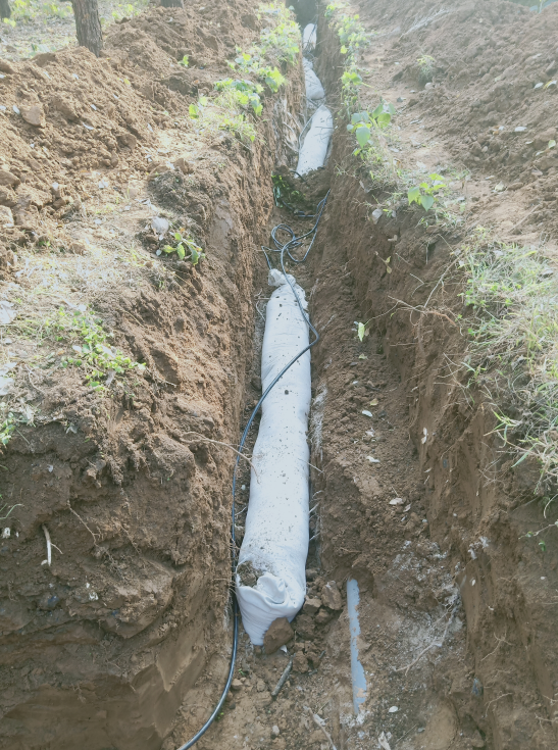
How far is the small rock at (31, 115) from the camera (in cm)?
313.3
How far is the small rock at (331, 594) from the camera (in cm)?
280.5
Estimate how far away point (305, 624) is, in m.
2.781
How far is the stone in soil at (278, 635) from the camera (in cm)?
272.1
